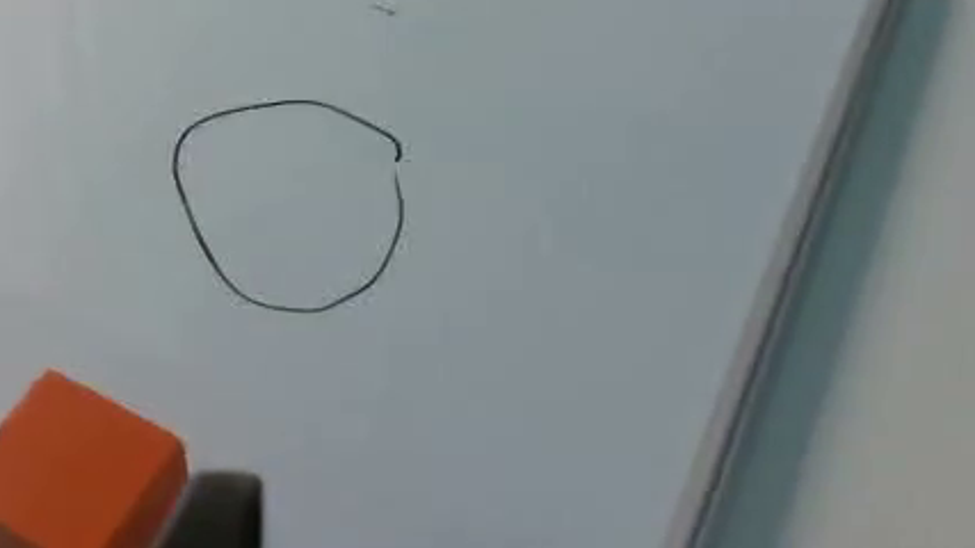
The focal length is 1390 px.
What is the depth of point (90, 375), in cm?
48.2
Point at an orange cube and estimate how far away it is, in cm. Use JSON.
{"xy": [65, 485], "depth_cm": 39.3}
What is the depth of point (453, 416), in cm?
47.0
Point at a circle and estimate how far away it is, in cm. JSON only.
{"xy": [286, 204], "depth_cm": 52.9}
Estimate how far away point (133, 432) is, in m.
0.404
